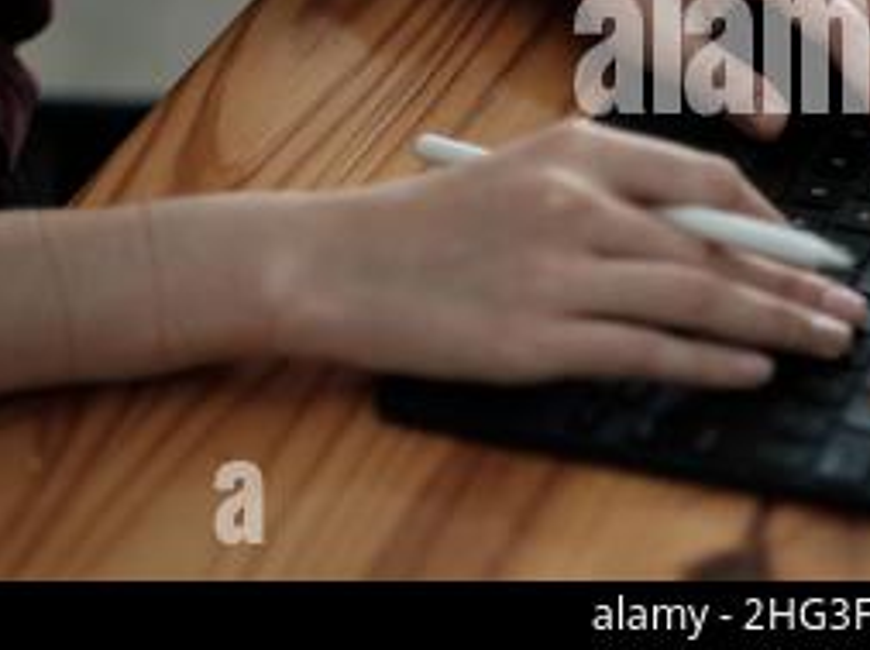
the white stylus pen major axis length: 0.16 m
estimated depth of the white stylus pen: 1.25 m
